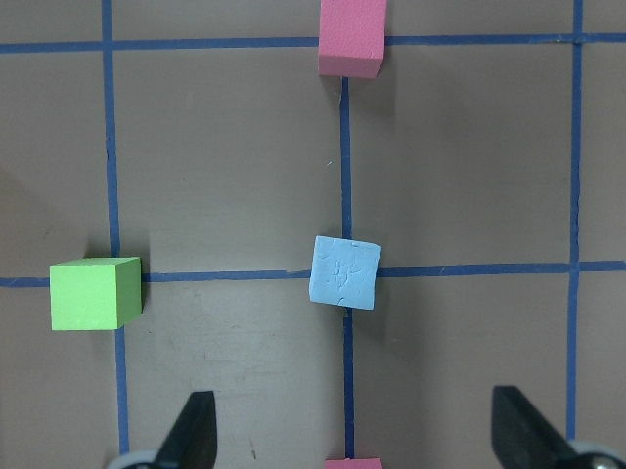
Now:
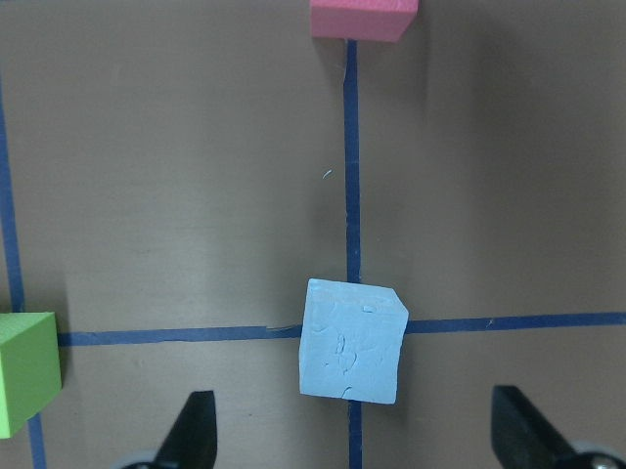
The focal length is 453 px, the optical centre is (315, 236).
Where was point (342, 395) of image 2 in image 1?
[338, 303]
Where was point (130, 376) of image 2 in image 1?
[190, 305]
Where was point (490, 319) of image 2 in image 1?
[442, 267]
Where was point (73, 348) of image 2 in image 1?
[151, 283]
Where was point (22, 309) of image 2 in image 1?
[117, 255]
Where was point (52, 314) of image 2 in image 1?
[138, 258]
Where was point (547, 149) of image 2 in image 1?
[477, 148]
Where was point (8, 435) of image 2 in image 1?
[115, 328]
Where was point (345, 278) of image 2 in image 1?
[341, 236]
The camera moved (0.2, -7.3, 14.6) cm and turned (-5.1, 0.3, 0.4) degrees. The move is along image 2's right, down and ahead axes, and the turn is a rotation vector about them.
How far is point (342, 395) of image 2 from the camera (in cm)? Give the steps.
In image 1: (338, 303)
Lens distortion: small
Without the rotation = (338, 303) rotated by (5.1, -0.3, -0.4) degrees = (336, 262)
Parallax in y = 262 - 395 = -133 px
Pixels from centre = 262 - 236 = 26 px
Depth = (focal length · move down - pixels from centre · move ahead) / parallax = (453 · (-7.3) - 26 · 14.6) / (-133) = (-3306.9 - 379.6) / (-133) = -3686.5 / (-133) = 27.7 cm
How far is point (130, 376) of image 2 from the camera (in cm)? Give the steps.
In image 1: (190, 305)
Lens distortion: small
Without the rotation = (190, 305) rotated by (5.1, -0.3, -0.4) degrees = (189, 265)
Parallax in y = 265 - 376 = -111 px
Pixels from centre = 265 - 236 = 29 px
Depth = (focal length · move down - pixels from centre · move ahead) / parallax = (453 · (-7.3) - 29 · 14.6) / (-111) = (-3306.9 - 423.4) / (-111) = -3730.3 / (-111) = 33.6 cm
